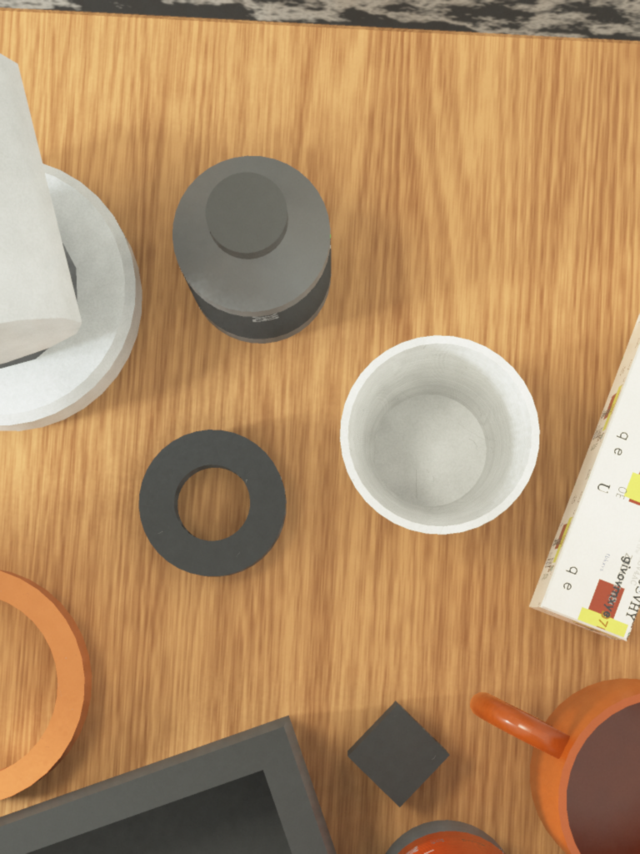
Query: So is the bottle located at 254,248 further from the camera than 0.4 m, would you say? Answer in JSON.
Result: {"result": true}
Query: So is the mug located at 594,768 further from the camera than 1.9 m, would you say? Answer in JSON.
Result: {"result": false}
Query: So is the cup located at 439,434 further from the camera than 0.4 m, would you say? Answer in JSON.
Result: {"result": true}
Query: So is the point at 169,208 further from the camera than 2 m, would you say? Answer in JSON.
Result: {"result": false}
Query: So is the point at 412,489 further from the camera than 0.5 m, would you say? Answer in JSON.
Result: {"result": true}
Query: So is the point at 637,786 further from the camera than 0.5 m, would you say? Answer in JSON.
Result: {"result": true}
